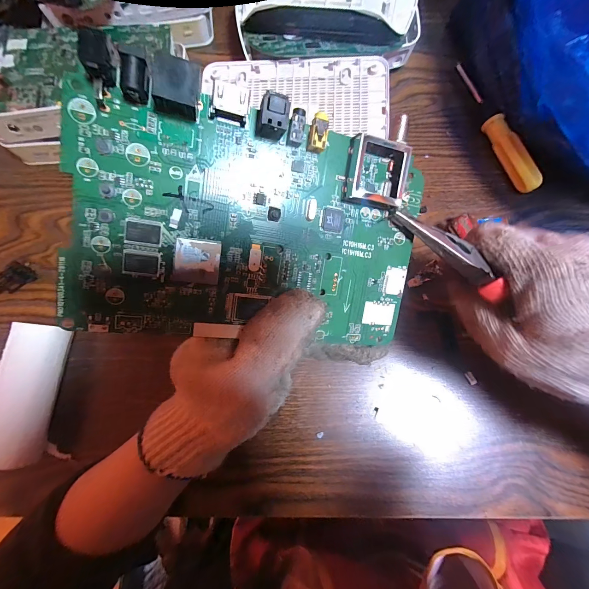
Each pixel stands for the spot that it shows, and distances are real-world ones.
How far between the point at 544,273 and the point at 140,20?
422 mm

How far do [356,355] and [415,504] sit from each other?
0.16 m

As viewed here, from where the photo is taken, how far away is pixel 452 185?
0.28 metres

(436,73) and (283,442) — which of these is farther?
(436,73)

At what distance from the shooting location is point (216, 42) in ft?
1.10

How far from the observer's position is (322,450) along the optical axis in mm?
234

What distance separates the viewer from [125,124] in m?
0.11

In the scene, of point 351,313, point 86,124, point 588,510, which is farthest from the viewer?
point 588,510

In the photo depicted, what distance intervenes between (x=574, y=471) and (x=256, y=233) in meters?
0.31

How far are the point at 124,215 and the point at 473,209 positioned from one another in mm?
295

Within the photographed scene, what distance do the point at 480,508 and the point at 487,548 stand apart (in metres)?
0.16

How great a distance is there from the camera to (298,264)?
144 mm

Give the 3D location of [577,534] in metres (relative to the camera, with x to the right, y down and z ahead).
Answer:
(0.393, 0.334, 0.396)

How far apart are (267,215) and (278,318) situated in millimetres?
49

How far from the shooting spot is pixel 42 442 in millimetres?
225

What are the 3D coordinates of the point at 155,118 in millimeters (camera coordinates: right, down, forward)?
(-56, -71, 115)

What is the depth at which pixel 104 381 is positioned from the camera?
27.5 cm

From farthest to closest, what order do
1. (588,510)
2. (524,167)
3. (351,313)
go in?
(524,167) → (588,510) → (351,313)

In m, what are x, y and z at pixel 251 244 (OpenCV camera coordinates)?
(-0.020, -0.024, 0.135)

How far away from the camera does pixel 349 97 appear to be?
0.875 feet

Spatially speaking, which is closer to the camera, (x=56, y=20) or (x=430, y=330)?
(x=430, y=330)

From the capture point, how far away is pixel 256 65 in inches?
10.81

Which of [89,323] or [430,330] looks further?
[430,330]
